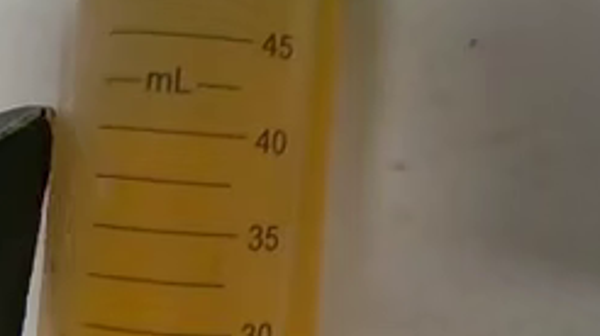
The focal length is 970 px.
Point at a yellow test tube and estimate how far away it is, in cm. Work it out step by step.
Location: (184, 295)
Opposite edges: (49, 224), (322, 235)
Apparent span = sqrt((322 - 49)^2 + (235 - 224)^2) = 273 px
True span ≈ 2.8 cm
Depth = focal length * true span / apparent span = 970 * 2.8 / 273 = 9.9 cm
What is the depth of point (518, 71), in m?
0.11
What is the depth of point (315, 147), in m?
0.10
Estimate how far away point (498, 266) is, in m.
0.10
